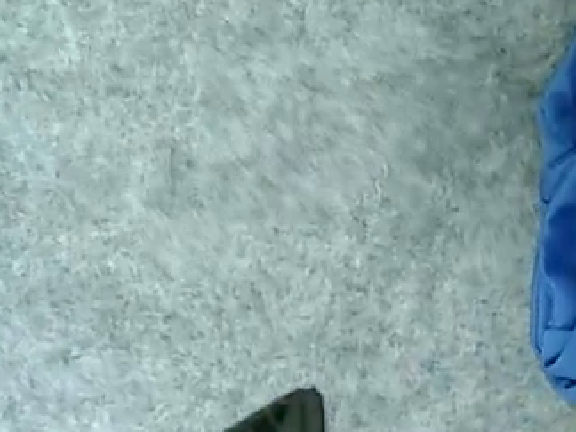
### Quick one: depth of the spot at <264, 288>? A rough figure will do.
22 cm

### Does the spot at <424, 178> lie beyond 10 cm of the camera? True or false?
True

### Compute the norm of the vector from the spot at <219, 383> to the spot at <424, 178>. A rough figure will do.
8 cm

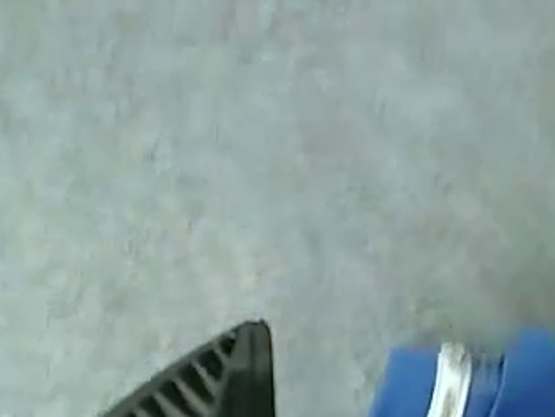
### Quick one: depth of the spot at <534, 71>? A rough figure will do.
26 cm

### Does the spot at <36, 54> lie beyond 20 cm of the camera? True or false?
True

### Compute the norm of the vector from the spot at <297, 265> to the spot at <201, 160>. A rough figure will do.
5 cm

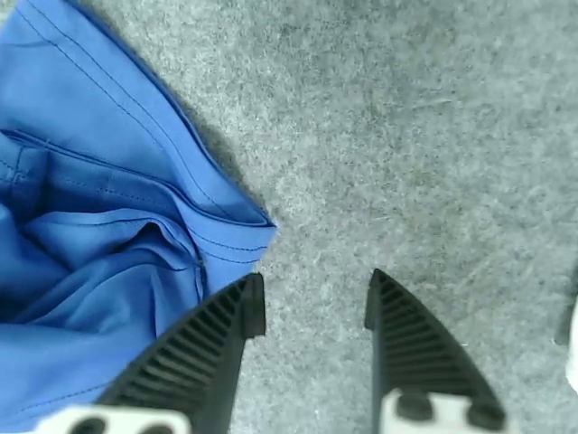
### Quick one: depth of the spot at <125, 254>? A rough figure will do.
17 cm

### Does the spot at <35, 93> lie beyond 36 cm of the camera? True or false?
False

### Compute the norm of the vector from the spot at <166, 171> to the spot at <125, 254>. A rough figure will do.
4 cm

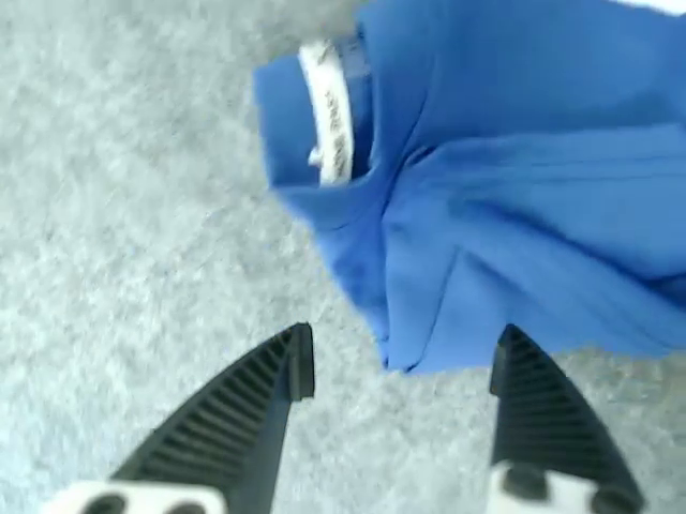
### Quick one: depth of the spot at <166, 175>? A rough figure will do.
19 cm

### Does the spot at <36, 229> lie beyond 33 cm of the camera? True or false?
False

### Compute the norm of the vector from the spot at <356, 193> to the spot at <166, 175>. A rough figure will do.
8 cm

